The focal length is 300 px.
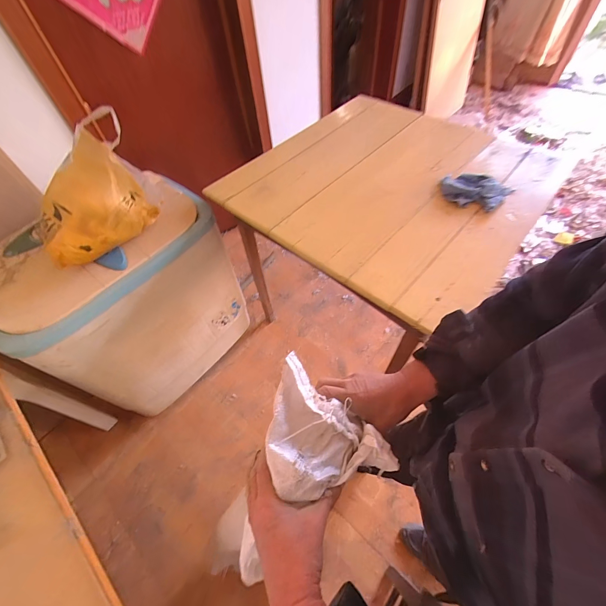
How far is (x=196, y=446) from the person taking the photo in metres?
1.311

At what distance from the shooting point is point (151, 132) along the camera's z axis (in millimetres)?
1564

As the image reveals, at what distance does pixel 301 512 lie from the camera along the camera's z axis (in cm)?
34.3

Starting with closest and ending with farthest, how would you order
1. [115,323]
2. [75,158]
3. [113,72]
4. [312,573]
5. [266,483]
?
[312,573], [266,483], [75,158], [115,323], [113,72]

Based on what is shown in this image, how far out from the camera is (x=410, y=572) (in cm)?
102.3

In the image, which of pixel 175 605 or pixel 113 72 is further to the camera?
pixel 113 72

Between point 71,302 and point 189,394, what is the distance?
0.746 metres

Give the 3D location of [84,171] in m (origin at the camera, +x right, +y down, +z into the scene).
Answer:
(-0.577, -0.347, 0.785)

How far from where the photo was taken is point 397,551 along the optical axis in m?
1.065

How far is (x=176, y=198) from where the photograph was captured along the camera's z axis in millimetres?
967

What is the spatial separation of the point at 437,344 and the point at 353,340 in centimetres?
113.5

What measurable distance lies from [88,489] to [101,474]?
0.201 feet

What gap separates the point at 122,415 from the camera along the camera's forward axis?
133.6 cm

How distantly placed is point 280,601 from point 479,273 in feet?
2.433

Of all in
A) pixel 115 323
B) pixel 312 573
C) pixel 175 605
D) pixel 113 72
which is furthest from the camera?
pixel 113 72

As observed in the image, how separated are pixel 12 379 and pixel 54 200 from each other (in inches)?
22.55

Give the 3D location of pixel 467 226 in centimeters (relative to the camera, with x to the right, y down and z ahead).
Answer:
(46.9, -21.7, 84.6)

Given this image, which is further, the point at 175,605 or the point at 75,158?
the point at 175,605

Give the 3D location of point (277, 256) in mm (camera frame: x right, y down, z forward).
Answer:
(-157, -287, 1833)

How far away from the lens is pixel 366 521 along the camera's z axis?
1.130 m

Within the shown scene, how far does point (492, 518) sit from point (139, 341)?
3.473 feet

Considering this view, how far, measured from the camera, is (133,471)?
1262 millimetres
